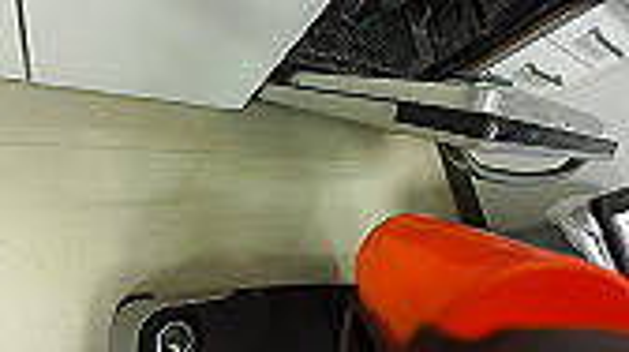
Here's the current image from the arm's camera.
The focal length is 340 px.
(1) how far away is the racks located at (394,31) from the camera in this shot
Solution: 1174 millimeters
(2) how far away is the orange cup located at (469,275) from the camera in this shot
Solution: 104 millimeters
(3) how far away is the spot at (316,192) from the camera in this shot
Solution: 1182 millimeters
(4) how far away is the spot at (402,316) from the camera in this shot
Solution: 114 millimeters
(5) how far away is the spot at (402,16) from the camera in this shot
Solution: 1143 millimeters
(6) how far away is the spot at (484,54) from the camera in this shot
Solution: 1028 millimeters
